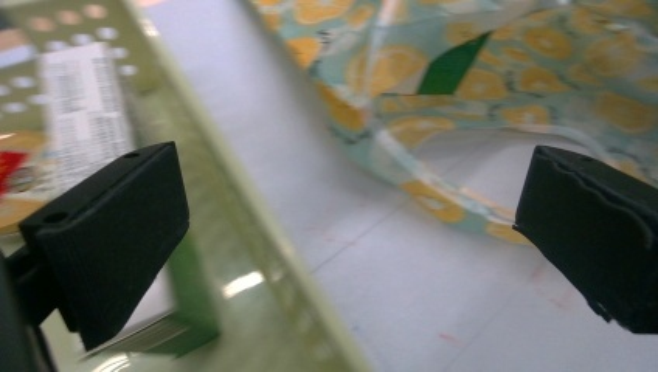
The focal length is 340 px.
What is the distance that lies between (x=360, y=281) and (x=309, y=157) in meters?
0.099

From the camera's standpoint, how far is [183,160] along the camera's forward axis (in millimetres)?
241

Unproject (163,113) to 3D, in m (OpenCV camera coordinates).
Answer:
(-0.128, -0.056, 0.260)

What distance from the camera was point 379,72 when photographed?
193 millimetres

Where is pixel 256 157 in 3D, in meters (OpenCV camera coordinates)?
(-0.054, -0.022, 0.252)

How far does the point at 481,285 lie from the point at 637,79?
10.30 inches

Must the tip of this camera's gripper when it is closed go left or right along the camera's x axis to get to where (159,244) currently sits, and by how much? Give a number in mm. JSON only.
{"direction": "left", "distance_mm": 43}

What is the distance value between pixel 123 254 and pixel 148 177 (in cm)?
1.7

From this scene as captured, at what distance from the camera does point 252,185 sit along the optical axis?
0.150 metres

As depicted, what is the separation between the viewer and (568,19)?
0.351m

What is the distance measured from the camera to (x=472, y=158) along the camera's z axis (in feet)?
0.887

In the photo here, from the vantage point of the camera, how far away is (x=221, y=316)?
196mm

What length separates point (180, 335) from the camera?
5.79 inches

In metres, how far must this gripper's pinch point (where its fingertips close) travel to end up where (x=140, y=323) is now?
0.084

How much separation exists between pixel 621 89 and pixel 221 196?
36.6 centimetres

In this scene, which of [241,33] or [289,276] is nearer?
[289,276]

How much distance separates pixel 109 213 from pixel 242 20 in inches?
12.24

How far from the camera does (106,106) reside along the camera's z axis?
0.487 ft

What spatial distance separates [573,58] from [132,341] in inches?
16.38

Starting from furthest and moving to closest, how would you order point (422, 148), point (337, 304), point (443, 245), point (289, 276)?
point (422, 148) > point (443, 245) > point (337, 304) > point (289, 276)

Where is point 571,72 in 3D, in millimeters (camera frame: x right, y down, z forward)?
(233, -110, 321)

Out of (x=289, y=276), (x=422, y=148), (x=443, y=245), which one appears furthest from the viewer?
(x=422, y=148)

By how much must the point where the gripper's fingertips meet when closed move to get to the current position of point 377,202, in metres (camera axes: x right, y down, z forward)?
(0.031, 0.016, 0.137)

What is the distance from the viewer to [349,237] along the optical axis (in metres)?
0.230

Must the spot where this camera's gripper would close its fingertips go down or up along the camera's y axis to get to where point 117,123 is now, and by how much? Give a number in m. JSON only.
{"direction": "up", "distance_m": 0.023}

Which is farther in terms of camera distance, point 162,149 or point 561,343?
point 561,343

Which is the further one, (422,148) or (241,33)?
(241,33)
